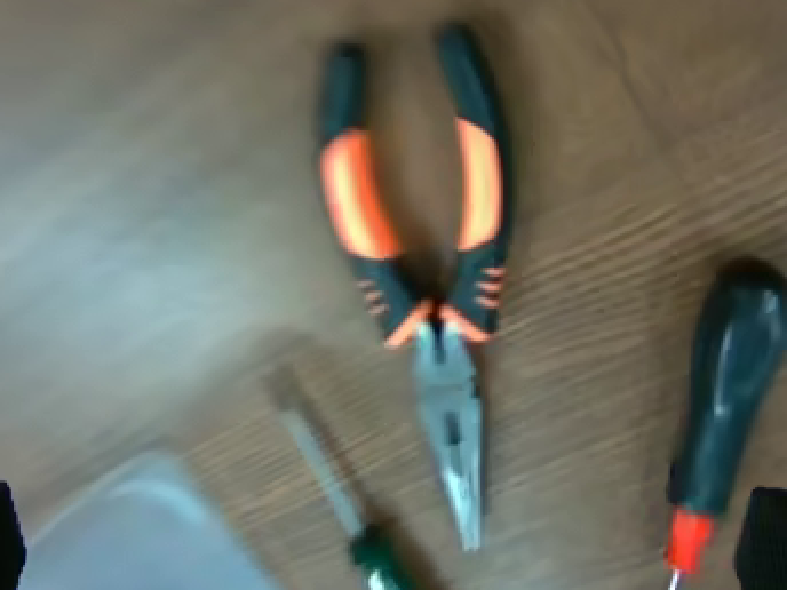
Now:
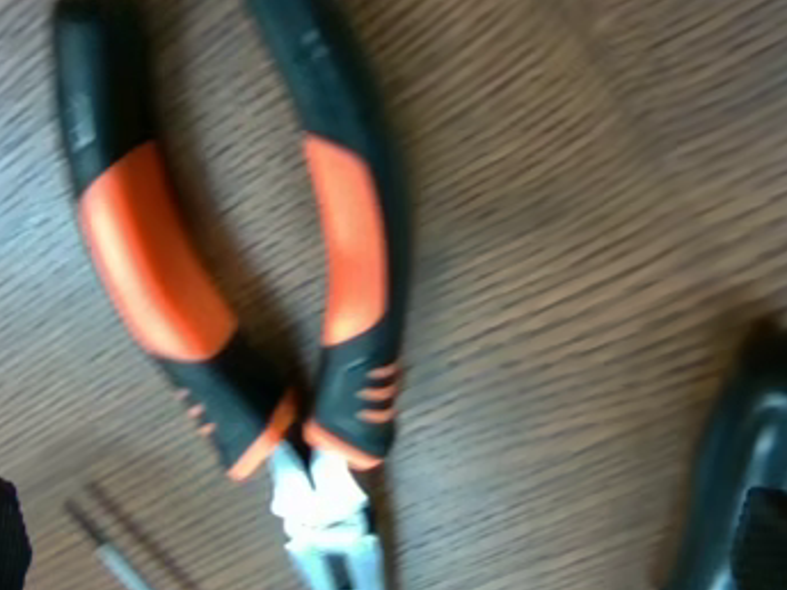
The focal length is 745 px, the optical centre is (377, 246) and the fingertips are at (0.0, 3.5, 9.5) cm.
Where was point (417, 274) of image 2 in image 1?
[518, 218]
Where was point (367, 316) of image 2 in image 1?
[487, 232]
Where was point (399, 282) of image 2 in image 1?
[507, 214]
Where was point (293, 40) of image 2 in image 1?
[457, 66]
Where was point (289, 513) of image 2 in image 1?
[422, 376]
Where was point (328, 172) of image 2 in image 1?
[470, 140]
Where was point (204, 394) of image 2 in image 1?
[379, 283]
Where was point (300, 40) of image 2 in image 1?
[461, 66]
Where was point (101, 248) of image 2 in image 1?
[328, 183]
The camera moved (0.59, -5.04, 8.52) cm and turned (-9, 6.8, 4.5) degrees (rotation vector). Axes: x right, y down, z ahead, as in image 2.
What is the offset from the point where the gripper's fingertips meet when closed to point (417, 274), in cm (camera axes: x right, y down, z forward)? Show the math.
Same point in image 1: (518, 218)
Lens distortion: small
Corrected for the turn = (518, 218) rotated by (9, -6.8, -4.5) degrees = (423, 93)
Shift in y = 93 - 274 = -181 px
Pixels from centre = 93 - 246 = -153 px
Depth = (focal length × move down - pixels from centre × move ahead) / shift = (745 × (-5.04) - (-153) × 8.52) / (-181) = (-3754.8 - (-1303.56)) / (-181) = -2451.24 / (-181) = 13.5 cm
Right of the camera = (x - centre x) × depth / focal length = (417 - 377) × 13.5 / 745 = 0.7 cm
Down from the camera = (y - centre y) × depth / focal length = (274 - 246) × 13.5 / 745 = 0.5 cm
Offset = (right, down, depth) - fingertips = (0.7, 0.5, 13.5) - (0.0, 3.5, 9.5) = (0.7, -3.0, 4.0) cm
Would the fingertips close on that exact spot? no
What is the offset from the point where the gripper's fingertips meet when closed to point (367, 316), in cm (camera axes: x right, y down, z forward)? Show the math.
Same point in image 1: (487, 232)
Lens distortion: small
Corrected for the turn = (487, 232) rotated by (9, -6.8, -4.5) degrees = (393, 109)
Shift in y = 109 - 316 = -207 px
Pixels from centre = 109 - 246 = -137 px
Depth = (focal length × move down - pixels from centre × move ahead) / shift = (745 × (-5.04) - (-137) × 8.52) / (-207) = (-3754.8 - (-1167.24)) / (-207) = -2587.56 / (-207) = 12.5 cm
Right of the camera = (x - centre x) × depth / focal length = (367 - 377) × 12.5 / 745 = -0.2 cm
Down from the camera = (y - centre y) × depth / focal length = (316 - 246) × 12.5 / 745 = 1.2 cm
Offset = (right, down, depth) - fingertips = (-0.2, 1.2, 12.5) - (0.0, 3.5, 9.5) = (-0.2, -2.3, 3.0) cm
Would the fingertips close on that exact spot? no
